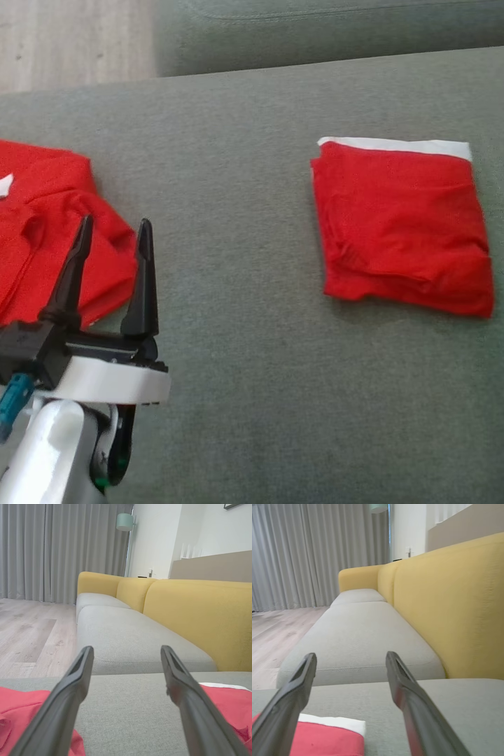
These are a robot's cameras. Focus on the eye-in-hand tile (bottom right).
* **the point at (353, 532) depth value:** 3.23 meters
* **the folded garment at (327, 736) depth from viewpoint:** 0.20 meters
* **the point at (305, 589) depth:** 3.40 meters
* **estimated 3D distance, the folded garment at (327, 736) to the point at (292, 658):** 0.44 meters
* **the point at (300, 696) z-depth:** 0.07 meters
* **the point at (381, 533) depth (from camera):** 3.29 meters
